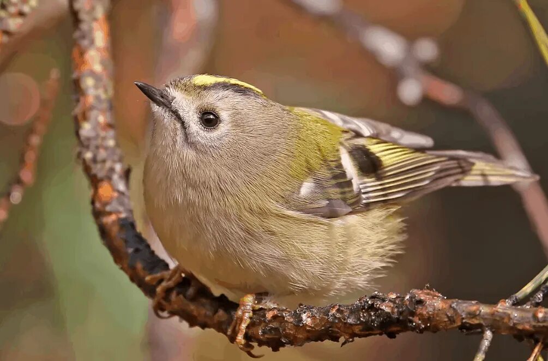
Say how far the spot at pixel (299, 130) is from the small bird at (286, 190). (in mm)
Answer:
18mm
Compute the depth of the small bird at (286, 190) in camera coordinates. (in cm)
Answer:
18.0cm
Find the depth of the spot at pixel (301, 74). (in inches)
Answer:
10.5in
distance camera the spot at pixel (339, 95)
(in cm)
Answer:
26.7cm
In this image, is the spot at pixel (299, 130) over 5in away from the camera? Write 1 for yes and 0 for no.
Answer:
1
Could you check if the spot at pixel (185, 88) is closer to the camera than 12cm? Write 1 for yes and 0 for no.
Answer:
0
